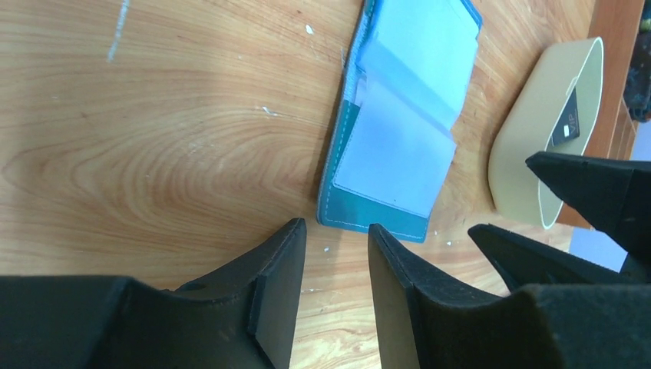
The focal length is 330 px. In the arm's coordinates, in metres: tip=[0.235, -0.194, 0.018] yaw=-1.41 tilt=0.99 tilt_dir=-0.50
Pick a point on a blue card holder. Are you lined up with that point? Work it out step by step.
Blue card holder: pixel (348, 211)
Going straight down, the gripper lands at: (318, 225)
Offset right in the image ≈ 0.018 m
Offset up in the image ≈ 0.005 m
Image right, in the arm's axes = (cos(yaw), sin(yaw)) = (cos(-1.41), sin(-1.41)) = (0.160, -0.987)
Image up, in the arm's axes = (-sin(yaw), cos(yaw)) = (0.987, 0.160)
Move = offset right × image right + offset up × image up = 0.018 × (0.160, -0.987) + 0.005 × (0.987, 0.160) = (0.008, -0.017) m
Target = tip + move = (0.235, -0.194) + (0.008, -0.017) = (0.243, -0.211) m
Length of the move = √(0.008² + (-0.017)²) = 0.019 m
Lined up (within 0.02 m)? 0.019 < 0.02, so yes
